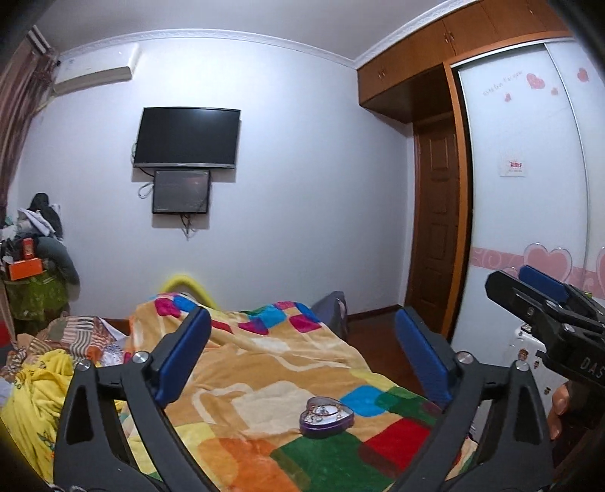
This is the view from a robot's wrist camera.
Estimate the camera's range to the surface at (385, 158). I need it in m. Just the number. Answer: 2.05
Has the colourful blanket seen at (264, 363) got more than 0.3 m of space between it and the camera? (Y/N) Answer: Y
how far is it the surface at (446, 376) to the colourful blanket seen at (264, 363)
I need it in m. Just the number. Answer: 0.54
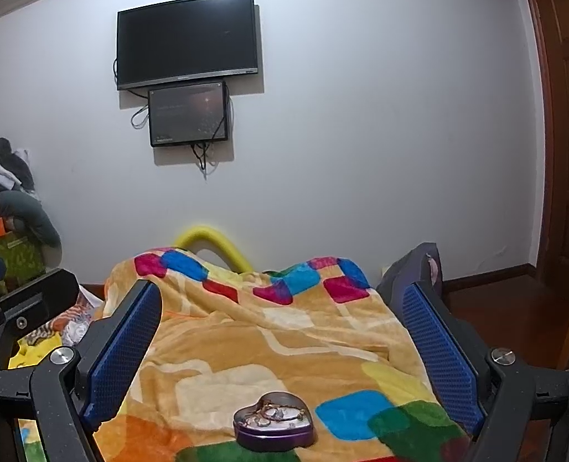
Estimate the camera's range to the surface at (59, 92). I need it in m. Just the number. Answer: 1.51
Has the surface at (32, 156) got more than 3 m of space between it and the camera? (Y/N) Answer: N
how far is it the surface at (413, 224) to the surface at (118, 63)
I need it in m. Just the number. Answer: 1.79
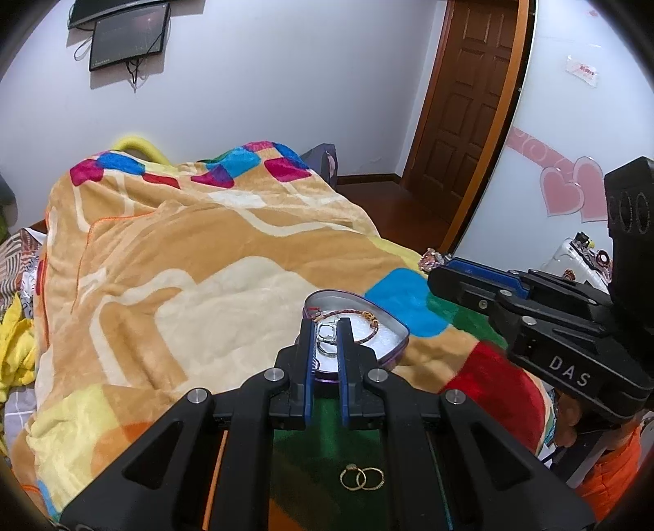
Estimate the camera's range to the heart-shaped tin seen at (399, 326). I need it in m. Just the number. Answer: 0.22
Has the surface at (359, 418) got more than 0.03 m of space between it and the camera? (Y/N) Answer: Y
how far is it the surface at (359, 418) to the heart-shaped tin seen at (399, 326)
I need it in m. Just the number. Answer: 0.16
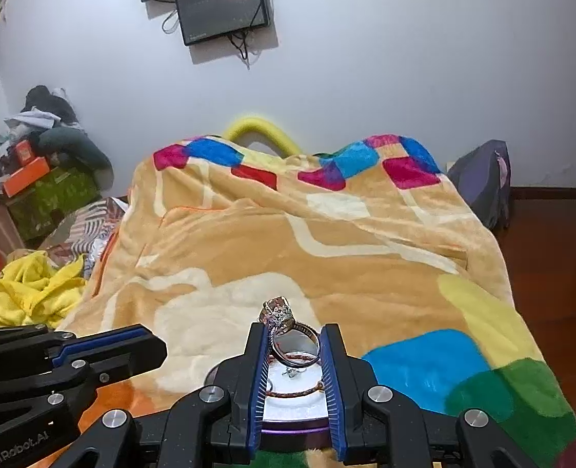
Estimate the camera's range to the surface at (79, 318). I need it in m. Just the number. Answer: 0.35
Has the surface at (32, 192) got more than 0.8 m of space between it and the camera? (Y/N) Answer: Y
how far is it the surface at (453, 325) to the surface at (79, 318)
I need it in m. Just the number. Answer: 0.45
